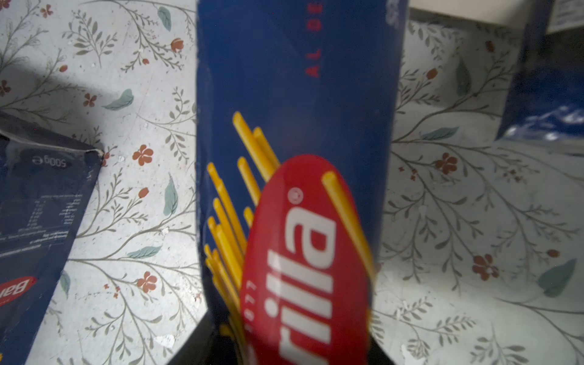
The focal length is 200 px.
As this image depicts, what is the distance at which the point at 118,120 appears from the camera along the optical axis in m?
0.175

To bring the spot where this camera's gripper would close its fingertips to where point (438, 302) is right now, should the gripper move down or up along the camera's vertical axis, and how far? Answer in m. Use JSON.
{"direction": "down", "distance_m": 0.036}

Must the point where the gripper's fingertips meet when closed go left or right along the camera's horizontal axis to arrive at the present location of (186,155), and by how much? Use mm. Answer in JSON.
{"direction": "left", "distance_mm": 77}

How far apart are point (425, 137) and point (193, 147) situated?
186mm

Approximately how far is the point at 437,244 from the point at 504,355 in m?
0.083

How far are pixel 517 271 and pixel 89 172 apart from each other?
1.091ft

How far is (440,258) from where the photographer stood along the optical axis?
15.3 centimetres

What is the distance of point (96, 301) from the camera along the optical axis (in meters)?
0.163

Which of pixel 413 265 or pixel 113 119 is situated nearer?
pixel 413 265

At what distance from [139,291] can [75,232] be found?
0.070 metres

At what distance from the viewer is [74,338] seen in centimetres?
16.2

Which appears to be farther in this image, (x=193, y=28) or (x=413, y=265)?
(x=193, y=28)

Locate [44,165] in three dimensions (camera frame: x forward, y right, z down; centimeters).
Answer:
(13.1, -15.3, -0.8)

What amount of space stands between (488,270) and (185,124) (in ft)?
0.842

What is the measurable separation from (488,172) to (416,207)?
0.197 ft

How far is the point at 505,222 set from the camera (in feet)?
0.501

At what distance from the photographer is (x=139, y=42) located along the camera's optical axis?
17.9 centimetres

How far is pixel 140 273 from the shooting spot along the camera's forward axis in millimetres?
163

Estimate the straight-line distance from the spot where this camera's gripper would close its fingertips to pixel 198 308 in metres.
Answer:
0.101

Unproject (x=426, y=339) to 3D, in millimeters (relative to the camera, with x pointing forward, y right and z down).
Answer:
(149, 106, 111)

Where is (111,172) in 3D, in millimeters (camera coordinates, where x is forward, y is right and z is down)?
(171, -143, -5)

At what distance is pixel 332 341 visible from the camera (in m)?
0.046

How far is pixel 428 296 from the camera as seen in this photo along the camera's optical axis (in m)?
0.151

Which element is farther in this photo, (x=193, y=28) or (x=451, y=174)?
(x=193, y=28)

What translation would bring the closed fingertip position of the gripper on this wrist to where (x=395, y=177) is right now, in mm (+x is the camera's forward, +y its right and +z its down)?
(65, 90, -51)
